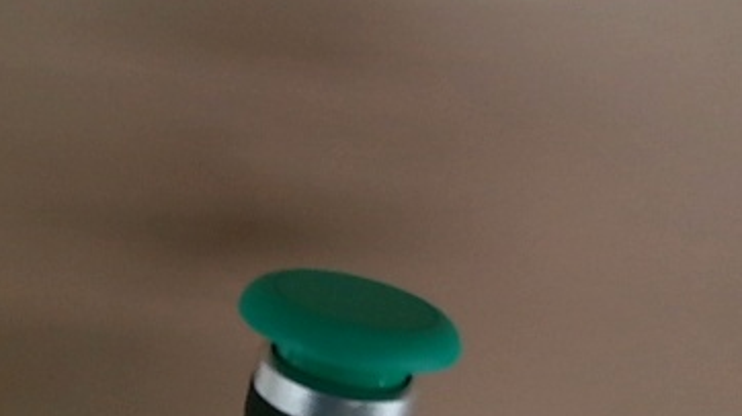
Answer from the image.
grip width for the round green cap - 40 mm
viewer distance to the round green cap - 134 mm
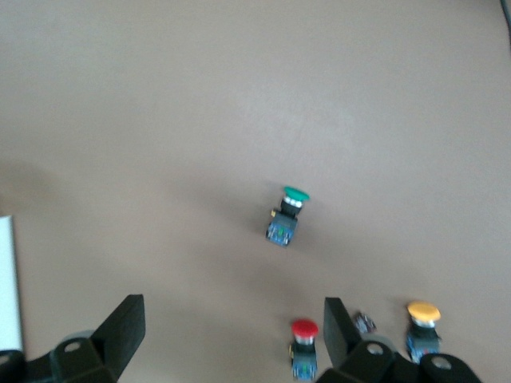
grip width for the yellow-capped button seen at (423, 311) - 38 mm
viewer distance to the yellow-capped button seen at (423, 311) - 415 mm
